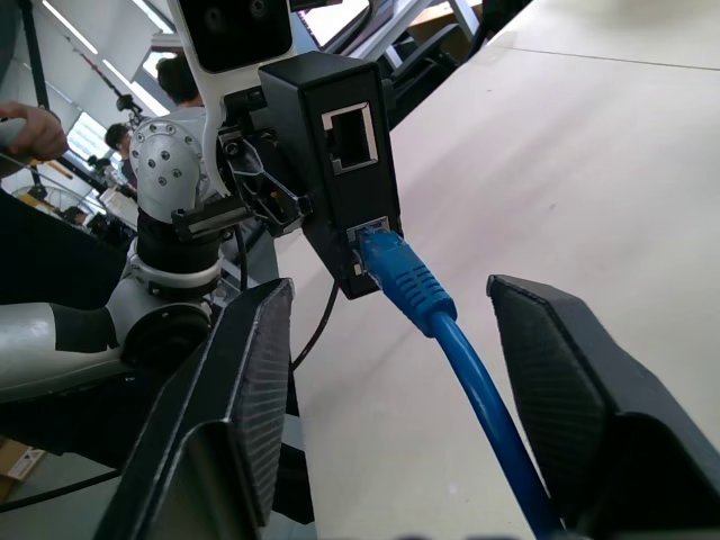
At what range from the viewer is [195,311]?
1.051 feet

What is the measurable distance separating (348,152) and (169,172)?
167mm

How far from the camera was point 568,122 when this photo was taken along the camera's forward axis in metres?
0.374

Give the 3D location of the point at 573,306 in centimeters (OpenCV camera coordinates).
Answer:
(3.8, 0.6, 7.6)

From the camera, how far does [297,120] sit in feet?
0.411

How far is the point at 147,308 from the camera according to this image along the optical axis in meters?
0.309

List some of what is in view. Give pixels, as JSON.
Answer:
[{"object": "blue Ethernet cable", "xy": [473, 394]}]

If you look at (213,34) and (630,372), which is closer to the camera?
(630,372)

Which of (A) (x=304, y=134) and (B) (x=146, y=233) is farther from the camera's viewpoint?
(B) (x=146, y=233)

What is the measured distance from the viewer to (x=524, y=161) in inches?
15.04

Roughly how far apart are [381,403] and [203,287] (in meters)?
0.151

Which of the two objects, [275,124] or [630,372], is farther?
[275,124]

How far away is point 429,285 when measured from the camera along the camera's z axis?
4.15 inches

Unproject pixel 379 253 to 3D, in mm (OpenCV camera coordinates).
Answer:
(7, -4, 118)

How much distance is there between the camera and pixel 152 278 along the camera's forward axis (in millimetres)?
304

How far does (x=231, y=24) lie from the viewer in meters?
0.160

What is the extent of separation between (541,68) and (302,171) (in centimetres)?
42.8
